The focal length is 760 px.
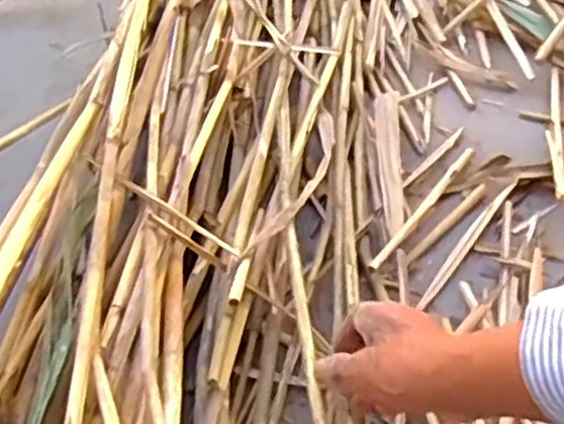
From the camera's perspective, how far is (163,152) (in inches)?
25.82

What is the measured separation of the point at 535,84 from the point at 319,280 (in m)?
0.323

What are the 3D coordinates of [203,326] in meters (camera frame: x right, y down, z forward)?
(-0.065, 0.095, 0.638)

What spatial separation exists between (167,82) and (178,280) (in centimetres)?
20.1

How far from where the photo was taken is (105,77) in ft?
2.094

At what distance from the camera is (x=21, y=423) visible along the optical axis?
56.3 centimetres

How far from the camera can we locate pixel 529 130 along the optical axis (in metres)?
0.780

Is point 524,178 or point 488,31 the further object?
point 488,31

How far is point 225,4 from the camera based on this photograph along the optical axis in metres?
0.753

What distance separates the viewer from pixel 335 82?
2.600 feet

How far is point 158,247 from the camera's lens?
575 mm

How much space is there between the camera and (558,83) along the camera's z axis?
80.2cm

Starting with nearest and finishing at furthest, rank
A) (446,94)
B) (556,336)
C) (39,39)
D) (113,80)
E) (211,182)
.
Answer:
(556,336) < (113,80) < (211,182) < (446,94) < (39,39)

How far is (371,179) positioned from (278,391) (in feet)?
0.776

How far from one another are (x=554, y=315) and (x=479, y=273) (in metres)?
0.318

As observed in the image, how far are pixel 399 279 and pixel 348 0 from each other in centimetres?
32.6

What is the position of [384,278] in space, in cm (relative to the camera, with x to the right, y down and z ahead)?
(9.4, 6.1, 69.9)

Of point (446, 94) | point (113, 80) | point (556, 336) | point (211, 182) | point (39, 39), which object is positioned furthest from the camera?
point (39, 39)

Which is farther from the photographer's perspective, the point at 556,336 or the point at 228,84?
the point at 228,84

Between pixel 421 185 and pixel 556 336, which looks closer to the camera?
pixel 556 336

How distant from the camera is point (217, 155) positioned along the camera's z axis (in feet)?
2.378

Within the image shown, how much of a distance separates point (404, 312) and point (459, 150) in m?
0.311

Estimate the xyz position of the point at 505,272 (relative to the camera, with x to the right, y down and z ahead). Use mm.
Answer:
(201, 54, 688)
